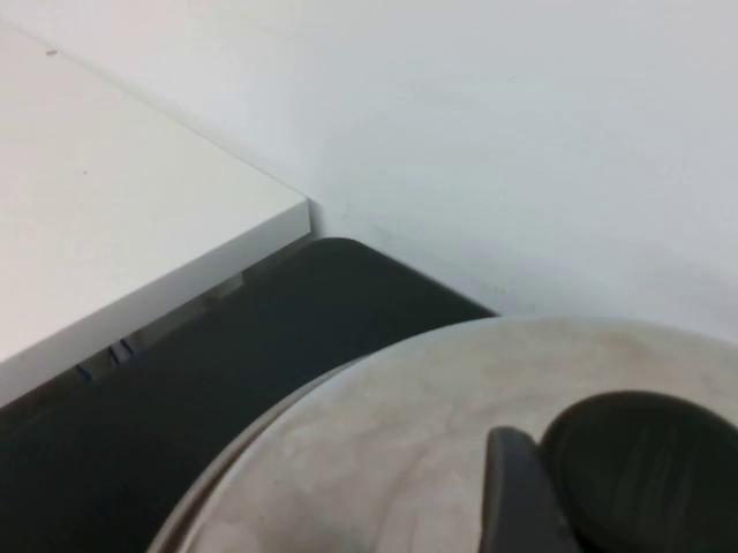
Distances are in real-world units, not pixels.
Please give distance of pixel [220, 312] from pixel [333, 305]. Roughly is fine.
roughly 64 mm
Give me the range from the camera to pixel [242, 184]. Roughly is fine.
The camera is 496 mm from pixel [242, 184].
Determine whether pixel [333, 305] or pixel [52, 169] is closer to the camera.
Pixel [333, 305] is closer to the camera.
